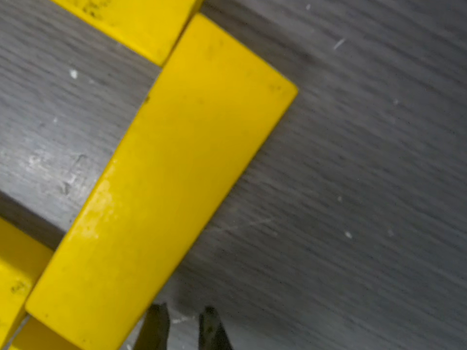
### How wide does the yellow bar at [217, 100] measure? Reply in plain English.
Somewhere near 2.9 cm.

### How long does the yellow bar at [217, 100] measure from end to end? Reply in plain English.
Somewhere around 9.2 cm.

